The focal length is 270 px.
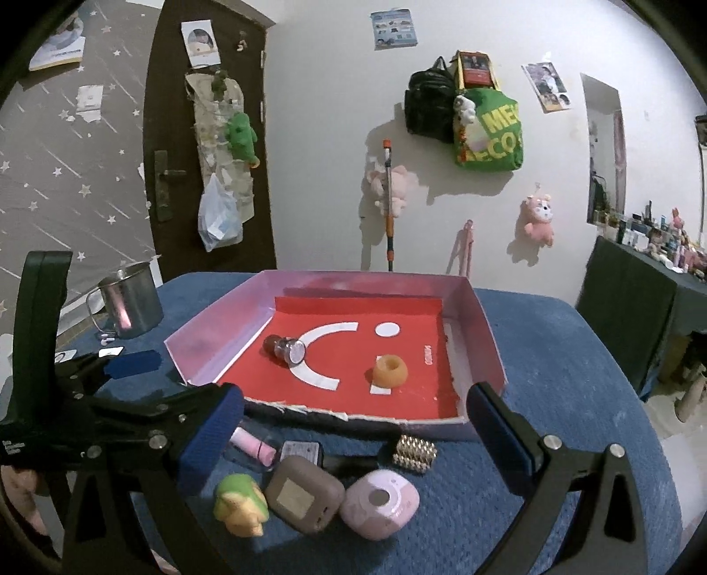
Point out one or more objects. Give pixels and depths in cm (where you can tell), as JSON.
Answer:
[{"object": "small round bottle", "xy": [290, 350], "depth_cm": 29.6}, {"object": "steel mug", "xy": [131, 300], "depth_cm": 35.4}, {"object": "pink case", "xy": [380, 502], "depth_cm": 13.8}, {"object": "beaded silver cylinder", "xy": [414, 454], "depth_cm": 17.3}, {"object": "pink-walled tray", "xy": [482, 336], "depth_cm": 24.7}, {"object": "orange ring", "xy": [389, 371]}]

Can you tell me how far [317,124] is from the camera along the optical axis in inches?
45.44

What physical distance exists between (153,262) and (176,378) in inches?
24.57

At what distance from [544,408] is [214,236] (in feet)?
3.484

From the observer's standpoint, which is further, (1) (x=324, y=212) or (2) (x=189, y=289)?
(1) (x=324, y=212)

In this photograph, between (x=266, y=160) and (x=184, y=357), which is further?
(x=266, y=160)

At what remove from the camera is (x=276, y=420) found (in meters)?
0.232

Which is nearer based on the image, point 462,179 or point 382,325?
point 382,325

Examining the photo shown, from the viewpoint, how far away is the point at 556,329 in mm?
339

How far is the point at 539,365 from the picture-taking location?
272 millimetres

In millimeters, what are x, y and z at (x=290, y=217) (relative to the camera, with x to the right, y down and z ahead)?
(-356, -500, 1433)

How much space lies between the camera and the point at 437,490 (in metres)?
0.161

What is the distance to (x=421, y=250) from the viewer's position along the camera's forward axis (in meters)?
1.328

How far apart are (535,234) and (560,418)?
1145 mm

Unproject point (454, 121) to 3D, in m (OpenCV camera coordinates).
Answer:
(0.416, -0.769, 0.880)

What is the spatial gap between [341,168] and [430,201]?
47.4cm

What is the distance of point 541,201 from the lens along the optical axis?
978mm

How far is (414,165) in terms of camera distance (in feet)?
3.761
